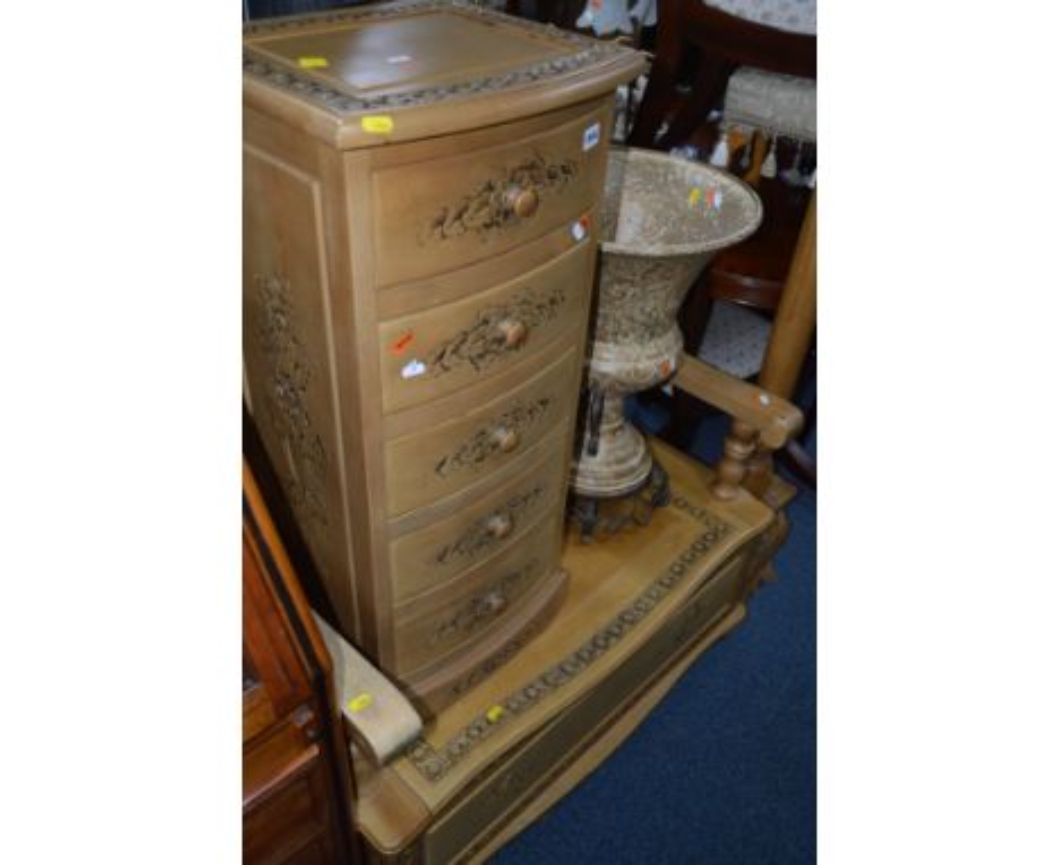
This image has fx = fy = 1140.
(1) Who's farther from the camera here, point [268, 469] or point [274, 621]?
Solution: point [268, 469]
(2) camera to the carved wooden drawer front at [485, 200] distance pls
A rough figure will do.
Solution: about 1.4 meters
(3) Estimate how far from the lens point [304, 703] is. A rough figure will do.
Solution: about 1.4 meters
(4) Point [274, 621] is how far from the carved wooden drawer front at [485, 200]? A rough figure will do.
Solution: about 0.6 meters
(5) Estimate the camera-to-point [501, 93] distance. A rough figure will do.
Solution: about 1.3 meters
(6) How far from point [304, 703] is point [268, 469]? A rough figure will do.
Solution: about 0.5 meters
